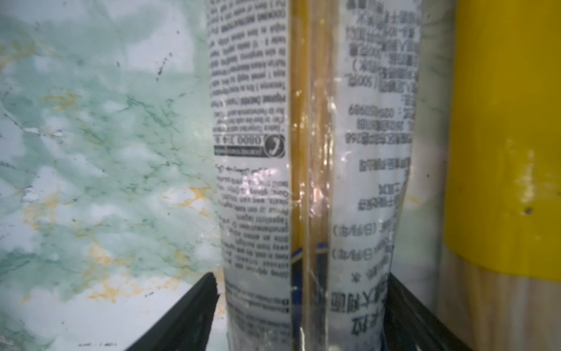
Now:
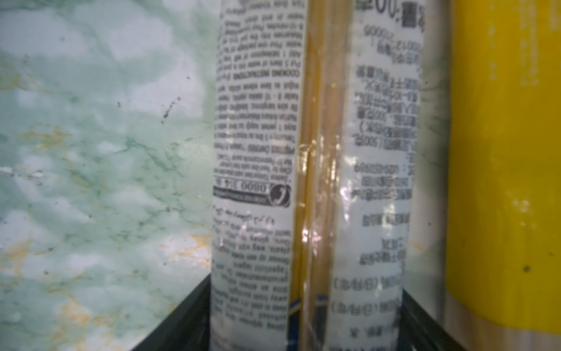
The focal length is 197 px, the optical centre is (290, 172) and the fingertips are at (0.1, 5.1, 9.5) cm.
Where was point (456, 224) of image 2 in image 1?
[454, 171]
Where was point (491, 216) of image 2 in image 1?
[489, 159]
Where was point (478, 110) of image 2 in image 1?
[479, 39]
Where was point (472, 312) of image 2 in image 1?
[466, 261]
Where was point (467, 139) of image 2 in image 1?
[467, 78]
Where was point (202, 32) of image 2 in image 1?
out of view
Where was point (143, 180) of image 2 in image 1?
[144, 136]
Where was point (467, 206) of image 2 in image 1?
[465, 151]
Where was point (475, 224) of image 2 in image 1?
[471, 168]
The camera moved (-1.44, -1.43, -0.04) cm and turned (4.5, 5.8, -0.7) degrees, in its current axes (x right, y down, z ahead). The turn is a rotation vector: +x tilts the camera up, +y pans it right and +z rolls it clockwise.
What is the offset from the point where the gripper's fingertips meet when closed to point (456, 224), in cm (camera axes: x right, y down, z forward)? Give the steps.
Match in image 1: (454, 171)
Lens distortion: small, but non-square pixels can throw off triangulation
Depth by eye ≈ 8.4 cm
Right of the camera = (x − centre x) × depth / focal length = (456 − 290) × 8.4 / 197 = 7.1 cm
Down from the camera = (y − centre y) × depth / focal length = (224 − 172) × 8.4 / 197 = 2.2 cm
From the fingertips = (right, down, depth) − fingertips = (7.1, 2.2, 8.4) − (0.1, 5.1, 9.5) = (7.0, -2.9, -1.1) cm
Is that point where the fingertips would close? no
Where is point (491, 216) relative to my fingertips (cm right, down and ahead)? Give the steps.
Match in image 1: (489, 159)
Lens distortion: small
With the camera's turn undone = (489, 159) rotated by (-4.5, -5.8, 0.7) degrees = (452, 177)
Parallax in x = 452 − 491 = -39 px
Pixels from centre = 452 − 290 = 162 px
Depth = (focal length × move right − pixels from centre × move ahead) / parallax = (197 × (-1.44) − 162 × (-0.04)) / (-39) = (-283.68 − (-6.48)) / (-39) = -277.2 / (-39) = 7.1 cm
Right of the camera = (x − centre x) × depth / focal length = (491 − 290) × 7.1 / 197 = 7.2 cm
Down from the camera = (y − centre y) × depth / focal length = (216 − 172) × 7.1 / 197 = 1.6 cm
From the fingertips = (right, down, depth) − fingertips = (7.2, 1.6, 7.1) − (0.1, 5.1, 9.5) = (7.1, -3.5, -2.4) cm
Is that point where the fingertips would close? no
